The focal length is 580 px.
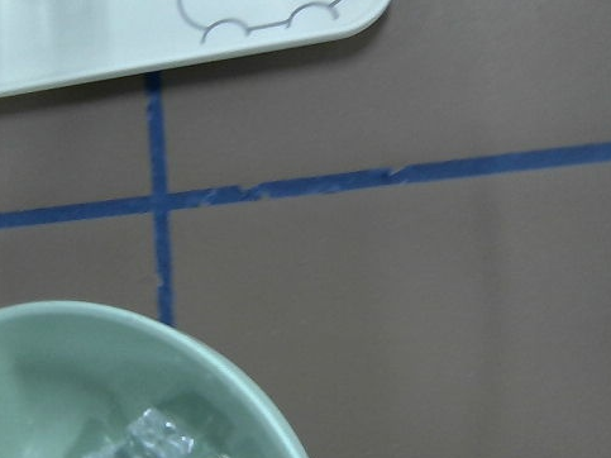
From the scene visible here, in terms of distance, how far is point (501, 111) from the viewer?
0.31 metres

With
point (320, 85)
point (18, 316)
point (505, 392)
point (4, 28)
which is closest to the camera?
point (18, 316)

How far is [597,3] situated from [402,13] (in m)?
0.10

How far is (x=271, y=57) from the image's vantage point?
334 millimetres

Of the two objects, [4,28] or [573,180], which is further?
[4,28]

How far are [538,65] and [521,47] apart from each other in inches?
0.50

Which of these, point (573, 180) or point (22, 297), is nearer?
point (573, 180)

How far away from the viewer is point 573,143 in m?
0.31

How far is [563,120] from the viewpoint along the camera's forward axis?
0.31 metres

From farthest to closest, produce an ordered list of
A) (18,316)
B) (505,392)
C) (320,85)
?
(320,85) > (505,392) > (18,316)

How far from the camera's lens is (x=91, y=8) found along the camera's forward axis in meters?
0.35

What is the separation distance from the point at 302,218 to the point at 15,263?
17.8 centimetres

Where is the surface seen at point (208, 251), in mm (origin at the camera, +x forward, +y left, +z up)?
(330, 55, -13)

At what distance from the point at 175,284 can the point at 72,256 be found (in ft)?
0.22

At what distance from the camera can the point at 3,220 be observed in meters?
0.35

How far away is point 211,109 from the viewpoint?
1.103 feet

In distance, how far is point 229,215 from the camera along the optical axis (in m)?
0.33

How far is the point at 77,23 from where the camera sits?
35.1 centimetres

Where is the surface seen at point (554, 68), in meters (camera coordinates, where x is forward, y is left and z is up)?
(0.311, -0.129, 0.083)

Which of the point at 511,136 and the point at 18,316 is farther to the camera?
the point at 511,136

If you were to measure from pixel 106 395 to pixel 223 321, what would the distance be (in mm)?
131

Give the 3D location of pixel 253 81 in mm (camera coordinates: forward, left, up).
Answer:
(334, 30, 84)

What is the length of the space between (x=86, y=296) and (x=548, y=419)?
0.852 feet
